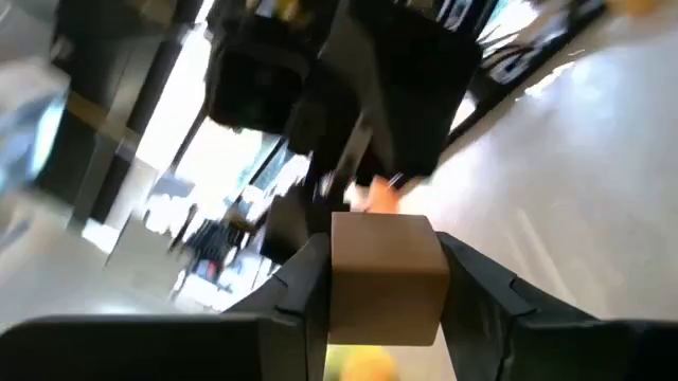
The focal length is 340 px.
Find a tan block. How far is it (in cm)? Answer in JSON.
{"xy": [389, 262], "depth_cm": 8.3}
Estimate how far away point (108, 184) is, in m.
3.585
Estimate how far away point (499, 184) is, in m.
0.439
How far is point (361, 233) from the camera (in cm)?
9.4
